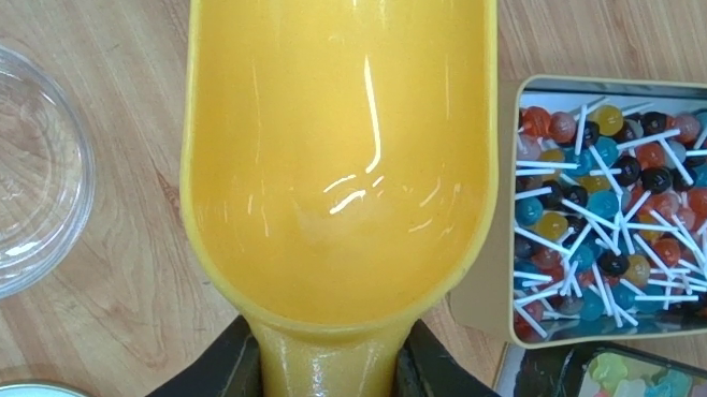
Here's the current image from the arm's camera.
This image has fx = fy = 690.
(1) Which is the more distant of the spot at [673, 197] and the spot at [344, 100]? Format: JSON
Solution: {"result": "spot at [673, 197]"}
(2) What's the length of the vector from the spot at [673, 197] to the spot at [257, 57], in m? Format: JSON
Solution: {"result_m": 0.290}
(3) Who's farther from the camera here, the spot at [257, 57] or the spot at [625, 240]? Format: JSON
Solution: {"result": "spot at [625, 240]"}
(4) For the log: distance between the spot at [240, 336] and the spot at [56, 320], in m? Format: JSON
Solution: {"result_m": 0.177}
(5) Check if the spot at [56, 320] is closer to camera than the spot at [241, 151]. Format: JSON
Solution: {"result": false}
